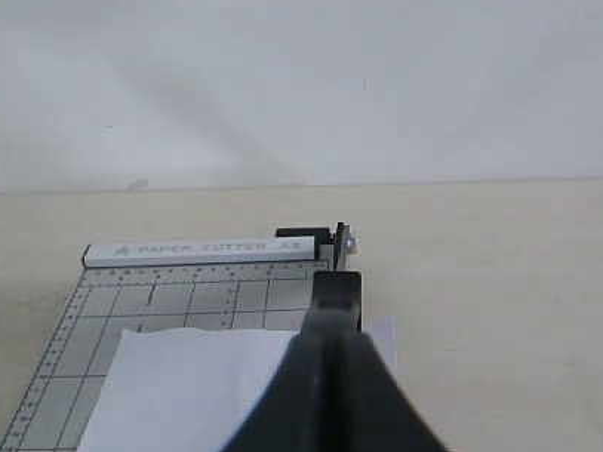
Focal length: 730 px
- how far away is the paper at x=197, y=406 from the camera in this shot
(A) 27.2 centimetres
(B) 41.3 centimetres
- (B) 41.3 centimetres
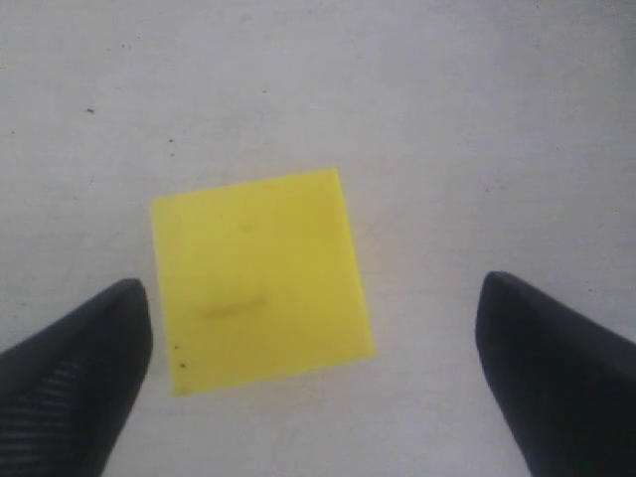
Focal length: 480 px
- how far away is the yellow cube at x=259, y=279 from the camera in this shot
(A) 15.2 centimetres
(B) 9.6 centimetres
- (A) 15.2 centimetres
